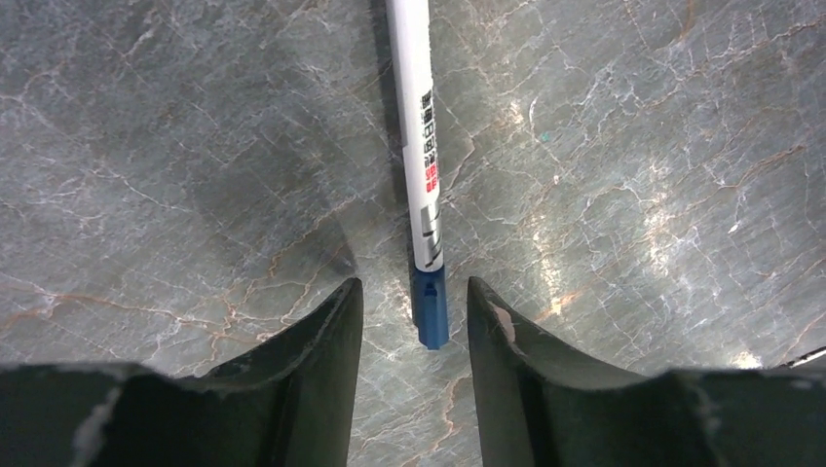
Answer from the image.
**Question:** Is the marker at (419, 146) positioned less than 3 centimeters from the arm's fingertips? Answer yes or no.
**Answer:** no

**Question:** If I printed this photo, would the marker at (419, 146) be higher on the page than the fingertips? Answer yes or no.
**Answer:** yes

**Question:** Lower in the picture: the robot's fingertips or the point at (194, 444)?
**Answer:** the point at (194, 444)

